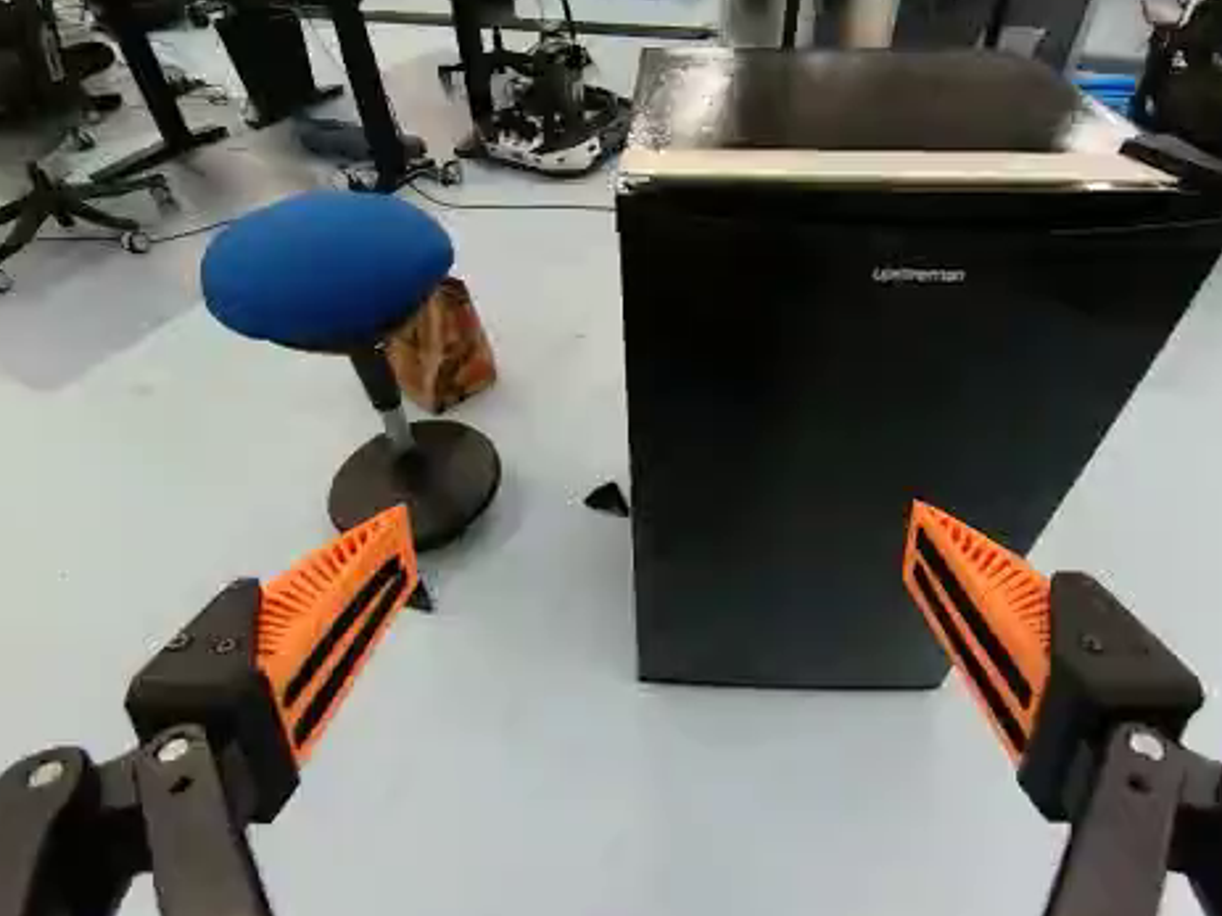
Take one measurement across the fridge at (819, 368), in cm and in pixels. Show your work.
Actual size ~ 44.1 cm
Opposite edges: (627, 366), (1147, 372)
Apparent size = sqrt((1147 - 627)**2 + (372 - 366)**2) = 520 px
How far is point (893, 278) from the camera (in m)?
0.48
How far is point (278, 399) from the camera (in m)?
1.43
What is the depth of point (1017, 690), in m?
0.12
